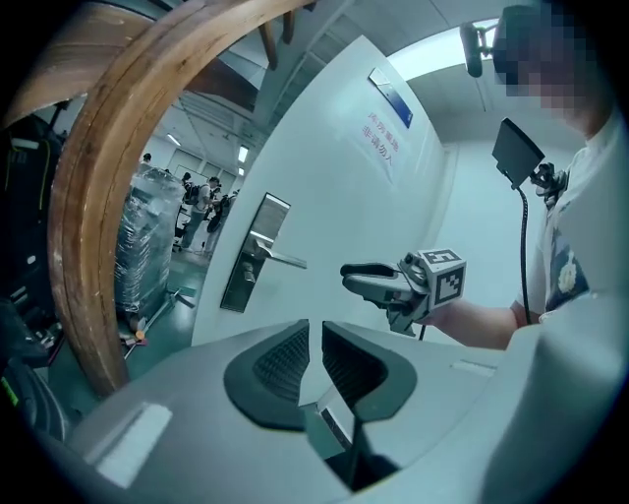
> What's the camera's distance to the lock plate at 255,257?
Around 34.8 cm.
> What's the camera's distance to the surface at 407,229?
Around 60.4 cm.
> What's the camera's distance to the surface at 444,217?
Around 63.5 cm.
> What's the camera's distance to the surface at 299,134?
Around 31.4 cm.
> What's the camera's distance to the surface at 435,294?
Around 17.4 cm.
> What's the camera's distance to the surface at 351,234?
Around 46.9 cm.
